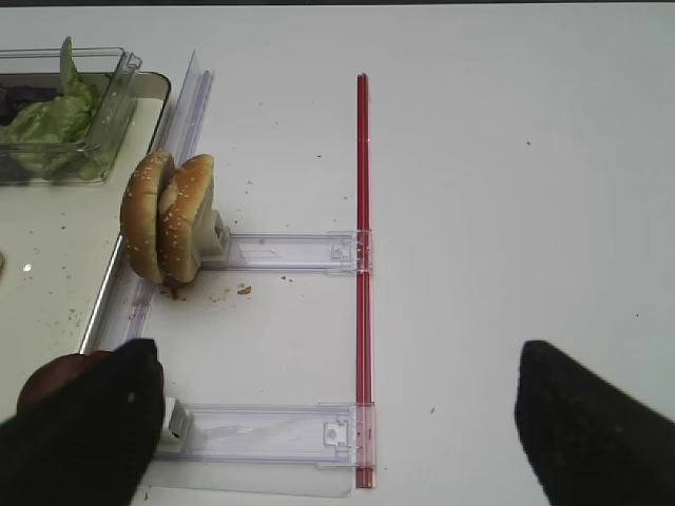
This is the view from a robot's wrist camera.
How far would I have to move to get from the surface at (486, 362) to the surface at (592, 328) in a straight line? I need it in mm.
82 mm
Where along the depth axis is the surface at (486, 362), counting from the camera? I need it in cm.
35.4 cm.
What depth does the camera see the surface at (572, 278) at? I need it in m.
I'd estimate 0.393 m.
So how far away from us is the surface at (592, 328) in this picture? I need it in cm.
Its depth is about 36.9 cm.
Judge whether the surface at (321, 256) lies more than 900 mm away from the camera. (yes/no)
no
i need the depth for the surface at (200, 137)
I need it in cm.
Around 49.2 cm.
